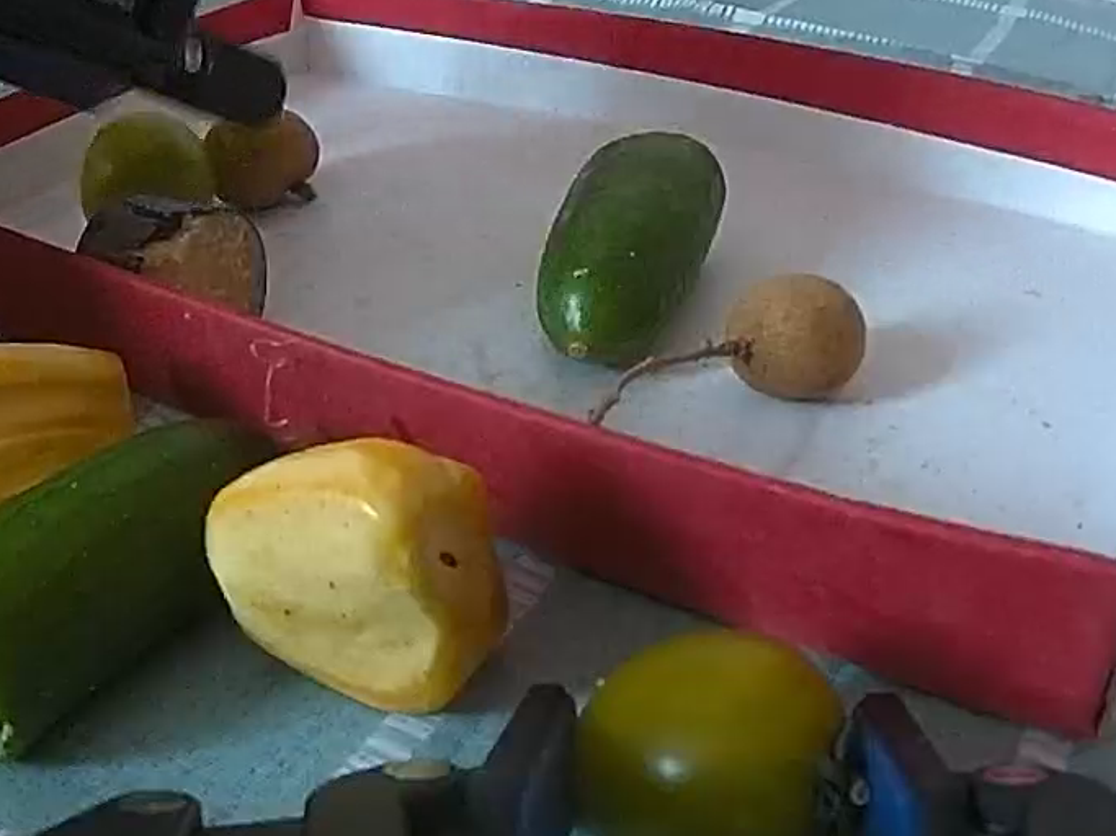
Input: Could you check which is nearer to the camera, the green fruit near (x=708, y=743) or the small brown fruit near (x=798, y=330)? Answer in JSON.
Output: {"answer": "green fruit"}
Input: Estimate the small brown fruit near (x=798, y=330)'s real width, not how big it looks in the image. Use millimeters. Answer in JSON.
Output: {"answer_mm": 28}
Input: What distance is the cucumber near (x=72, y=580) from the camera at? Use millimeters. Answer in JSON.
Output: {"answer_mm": 157}
